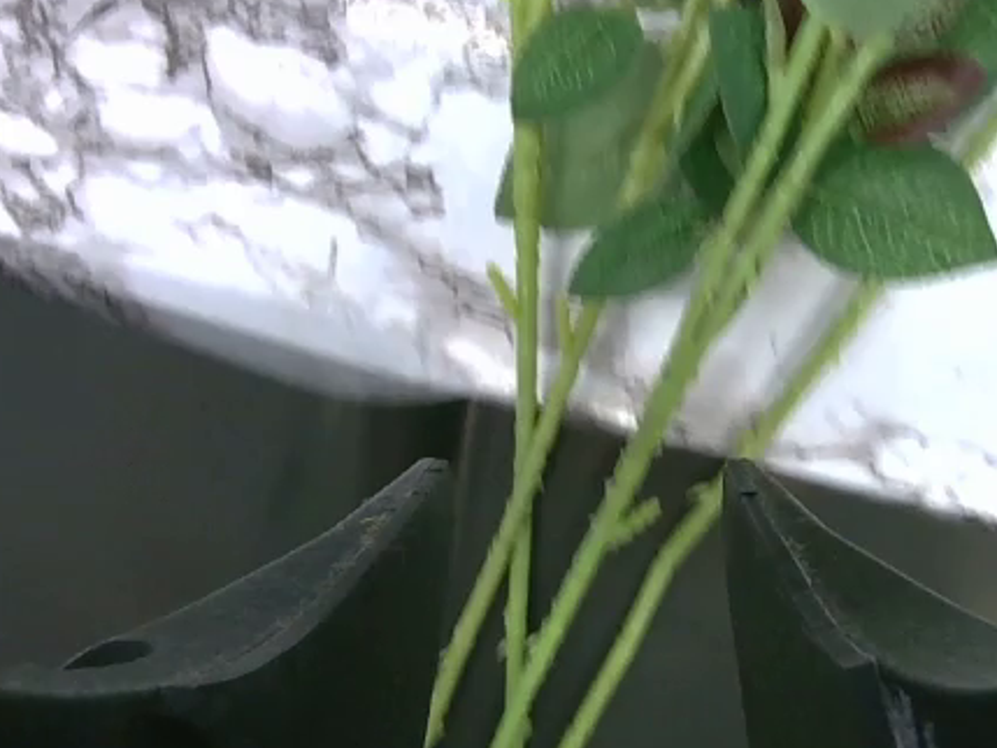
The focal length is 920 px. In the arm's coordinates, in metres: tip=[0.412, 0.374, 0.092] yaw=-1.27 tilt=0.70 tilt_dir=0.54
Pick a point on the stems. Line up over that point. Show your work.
Stems: pixel (637, 475)
Where the gripper would land: (634, 411)
Offset right in the picture ≈ 0.000 m
Offset up in the picture ≈ -0.015 m
Picture right, in the arm's axes = (cos(yaw), sin(yaw)) = (cos(-1.27), sin(-1.27)) = (0.296, -0.955)
Picture up, in the arm's axes = (-sin(yaw), cos(yaw)) = (0.955, 0.296)
Move = offset right × picture right + offset up × picture up = 0.000 × (0.296, -0.955) + (-0.015) × (0.955, 0.296) = (-0.014, -0.004) m
New position = tip + move = (0.412, 0.374) + (-0.014, -0.004) = (0.398, 0.370) m
Length of the move = √((-0.014)² + (-0.004)²) = 0.015 m
Lined up to begin with (within 0.02 m)? 0.015 < 0.02, so yes
